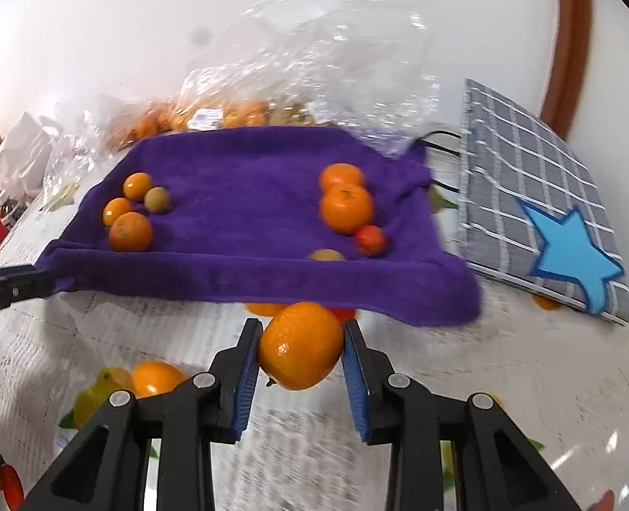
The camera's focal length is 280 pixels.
Operator: Please tell me the depth of the spot at pixel [343, 75] as seen from the camera. (in centimetres) No need to be exact.
Robot: 31 cm, roughly.
Operator: If you measured from the camera, would the spot at pixel [365, 331] or the spot at pixel [213, 367] be closer?
Robot: Should be the spot at pixel [213, 367].
Operator: Which is farther from the spot the photo was taken from, the spot at pixel [56, 244] or the spot at pixel [369, 154]?
Robot: It's the spot at pixel [369, 154].
